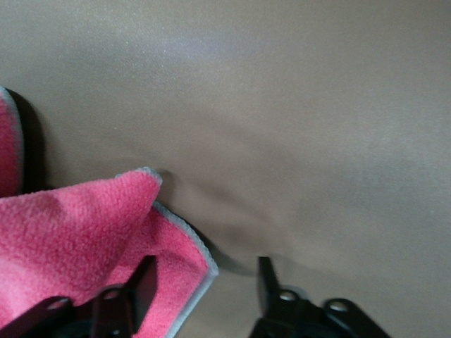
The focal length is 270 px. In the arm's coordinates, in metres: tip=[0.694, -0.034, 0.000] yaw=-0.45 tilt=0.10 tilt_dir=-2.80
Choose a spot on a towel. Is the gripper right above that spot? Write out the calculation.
Towel: at (91, 232)
Spot straight below the gripper: (209, 269)
Error right in the image ≈ -0.049 m
Error up in the image ≈ 0.039 m
Image right, in the arm's axes = (cos(yaw), sin(yaw)) = (cos(-0.45), sin(-0.45)) = (0.900, -0.435)
Image up, in the arm's axes = (-sin(yaw), cos(yaw)) = (0.435, 0.900)
Move = error right * image right + error up * image up = -0.049 * (0.900, -0.435) + 0.039 * (0.435, 0.900) = (-0.027, 0.056) m
Goal = tip + move = (0.694, -0.034) + (-0.027, 0.056) = (0.667, 0.022) m
Length of the move = sqrt((-0.027)^2 + 0.056^2) = 0.062 m
Lined up (within 0.02 m)? 0.062 >= 0.02, so no
